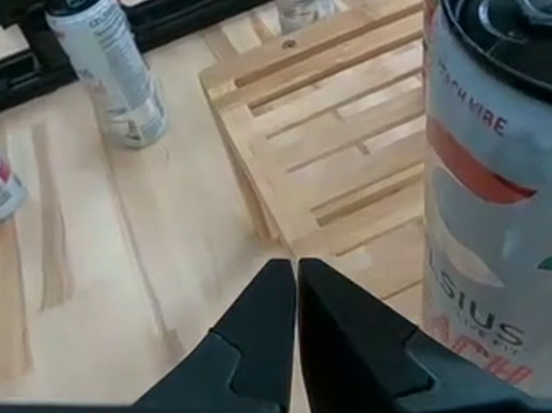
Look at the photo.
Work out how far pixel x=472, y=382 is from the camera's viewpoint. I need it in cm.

6.3 cm

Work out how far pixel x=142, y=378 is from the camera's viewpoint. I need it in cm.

40.1 cm

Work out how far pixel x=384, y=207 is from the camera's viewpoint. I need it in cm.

25.0 cm

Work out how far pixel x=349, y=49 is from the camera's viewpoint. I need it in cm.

31.9 cm

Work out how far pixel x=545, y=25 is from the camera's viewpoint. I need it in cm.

7.5 cm

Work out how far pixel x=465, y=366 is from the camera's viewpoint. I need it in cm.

6.7 cm

